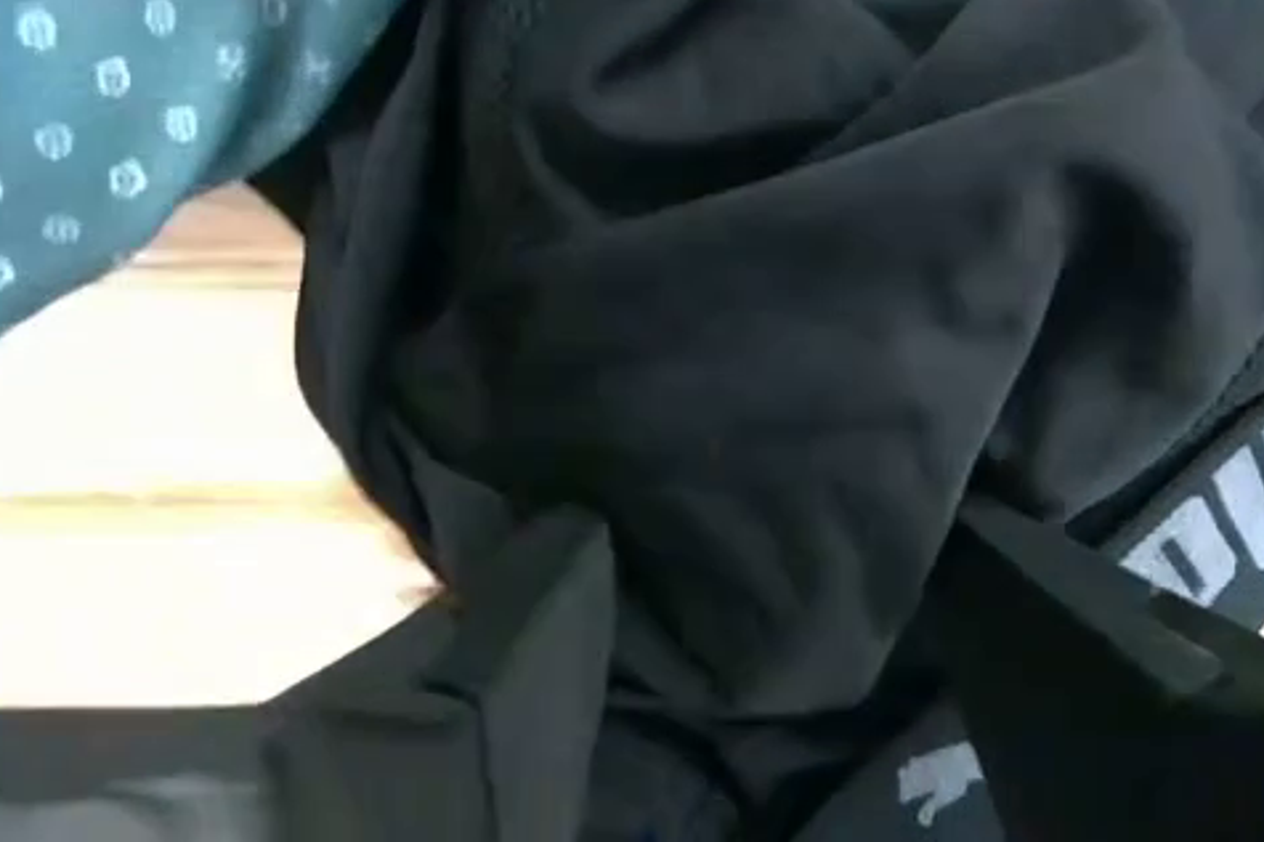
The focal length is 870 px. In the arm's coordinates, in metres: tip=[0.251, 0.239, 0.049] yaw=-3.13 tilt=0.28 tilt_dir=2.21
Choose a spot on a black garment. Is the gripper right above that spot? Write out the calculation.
Black garment: at (843, 338)
Going straight down, the gripper lands at: (785, 507)
Offset right in the image ≈ 0.004 m
Offset up in the image ≈ 0.027 m
Image right, in the arm's axes = (cos(yaw), sin(yaw)) = (cos(-3.13), sin(-3.13)) = (-1.000, -0.012)
Image up, in the arm's axes = (-sin(yaw), cos(yaw)) = (0.012, -1.000)
Move = offset right · image right + offset up · image up = 0.004 · (-1.000, -0.012) + 0.027 · (0.012, -1.000) = (-0.004, -0.027) m
New position = tip + move = (0.251, 0.239) + (-0.004, -0.027) = (0.247, 0.212) m
Distance to move = √((-0.004)² + (-0.027)²) = 0.027 m
Lined up (within 0.02 m)? 0.027 ≥ 0.02, so no
